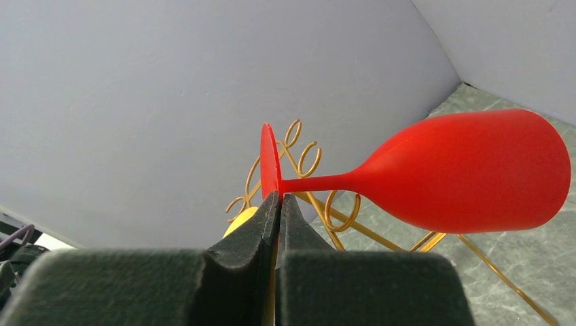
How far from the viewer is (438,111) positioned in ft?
2.224

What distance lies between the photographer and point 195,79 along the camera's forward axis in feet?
2.036

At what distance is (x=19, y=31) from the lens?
1.815 ft

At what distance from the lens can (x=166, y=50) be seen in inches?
23.17

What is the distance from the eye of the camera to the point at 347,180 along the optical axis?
0.149 meters

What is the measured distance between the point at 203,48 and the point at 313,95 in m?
0.251

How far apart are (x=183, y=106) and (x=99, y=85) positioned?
0.172 meters

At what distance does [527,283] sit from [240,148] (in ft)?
1.881

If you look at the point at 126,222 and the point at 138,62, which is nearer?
the point at 138,62

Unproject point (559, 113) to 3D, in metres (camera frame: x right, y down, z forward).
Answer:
(0.420, -0.077, 0.460)

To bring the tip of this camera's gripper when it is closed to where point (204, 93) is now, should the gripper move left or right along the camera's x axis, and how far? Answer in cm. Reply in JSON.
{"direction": "left", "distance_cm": 18.7}

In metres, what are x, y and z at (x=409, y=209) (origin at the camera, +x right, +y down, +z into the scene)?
(0.056, 0.023, 0.141)

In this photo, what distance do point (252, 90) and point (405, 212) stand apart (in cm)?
55.2

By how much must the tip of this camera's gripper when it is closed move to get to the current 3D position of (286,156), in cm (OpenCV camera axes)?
(-1.0, -3.1, 57.9)

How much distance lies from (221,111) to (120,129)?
0.231 metres

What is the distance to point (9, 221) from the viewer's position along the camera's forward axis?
73.5 cm

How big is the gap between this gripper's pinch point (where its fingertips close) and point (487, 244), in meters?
0.427

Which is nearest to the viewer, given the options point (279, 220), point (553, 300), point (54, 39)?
point (279, 220)

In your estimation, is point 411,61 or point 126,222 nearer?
point 411,61

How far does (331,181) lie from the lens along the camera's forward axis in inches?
5.82

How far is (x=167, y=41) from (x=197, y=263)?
64.7 centimetres

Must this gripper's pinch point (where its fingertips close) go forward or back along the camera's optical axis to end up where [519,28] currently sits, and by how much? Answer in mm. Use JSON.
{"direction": "forward", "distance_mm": 239}

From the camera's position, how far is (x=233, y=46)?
597mm

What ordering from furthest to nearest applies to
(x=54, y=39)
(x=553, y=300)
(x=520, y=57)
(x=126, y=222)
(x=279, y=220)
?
(x=126, y=222), (x=54, y=39), (x=520, y=57), (x=553, y=300), (x=279, y=220)

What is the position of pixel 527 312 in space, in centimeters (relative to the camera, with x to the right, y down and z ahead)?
(29.0, 18.6, 36.1)

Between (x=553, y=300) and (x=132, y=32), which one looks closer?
(x=553, y=300)

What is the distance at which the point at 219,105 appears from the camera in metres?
0.652
